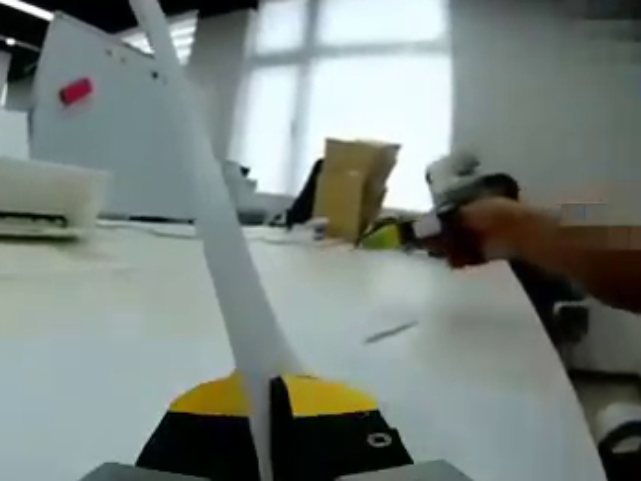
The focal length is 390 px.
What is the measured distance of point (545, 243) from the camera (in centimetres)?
43.4

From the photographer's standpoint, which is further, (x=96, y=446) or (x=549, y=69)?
(x=549, y=69)

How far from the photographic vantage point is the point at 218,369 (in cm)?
28.4

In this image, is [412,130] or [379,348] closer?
[379,348]

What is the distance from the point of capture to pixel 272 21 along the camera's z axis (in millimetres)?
2884

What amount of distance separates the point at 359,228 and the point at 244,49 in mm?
2175

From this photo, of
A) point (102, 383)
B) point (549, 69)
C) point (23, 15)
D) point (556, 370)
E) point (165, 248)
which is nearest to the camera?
point (102, 383)

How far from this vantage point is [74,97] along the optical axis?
3.092 ft

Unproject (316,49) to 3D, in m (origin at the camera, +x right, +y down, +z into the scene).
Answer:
(0.005, -1.447, 2.730)

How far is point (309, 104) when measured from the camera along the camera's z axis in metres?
2.764

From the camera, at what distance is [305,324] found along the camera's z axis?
43.8 cm

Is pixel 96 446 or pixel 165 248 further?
pixel 165 248

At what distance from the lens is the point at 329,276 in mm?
771

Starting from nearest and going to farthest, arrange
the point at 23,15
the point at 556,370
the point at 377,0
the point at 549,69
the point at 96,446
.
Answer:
the point at 96,446 < the point at 556,370 < the point at 549,69 < the point at 377,0 < the point at 23,15

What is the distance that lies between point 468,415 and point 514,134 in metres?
2.376

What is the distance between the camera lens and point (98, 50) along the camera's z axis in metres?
0.980

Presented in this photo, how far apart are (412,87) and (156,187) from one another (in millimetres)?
1866

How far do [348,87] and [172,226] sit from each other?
1.872m

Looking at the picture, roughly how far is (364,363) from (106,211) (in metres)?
1.114

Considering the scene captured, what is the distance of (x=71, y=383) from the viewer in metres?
0.198

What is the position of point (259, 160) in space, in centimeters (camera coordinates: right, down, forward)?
(-46.4, -61.6, 292.8)

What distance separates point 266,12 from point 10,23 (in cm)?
376.1

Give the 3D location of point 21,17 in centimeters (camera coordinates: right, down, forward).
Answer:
(-382.6, -282.5, 331.4)
